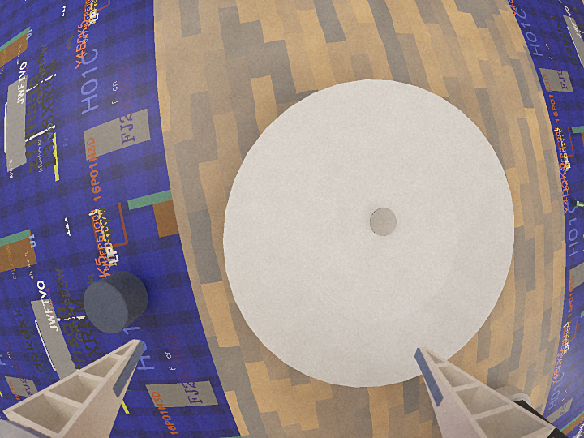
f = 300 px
Depth estimate for the coin seen at (383, 221), please.
(a) 7.4 inches
(b) 3.7 inches
(c) 14.9 inches
a
Could you work out the distance between the point at (340, 296) and the plate seen at (331, 251)?
(a) 5.0 inches
(b) 0.6 inches
(c) 1.2 inches
(d) 2.5 inches
c
Guess how far the cylinder seen at (115, 302) is from the lens.
(a) 11.9 inches
(b) 22.6 inches
(c) 42.9 inches
(d) 6.3 inches
d
What's the distance between the cylinder seen at (115, 302) and the coin seen at (383, 221)?
(a) 3.7 inches
(b) 13.1 inches
(c) 7.0 inches
(d) 2.0 inches
c
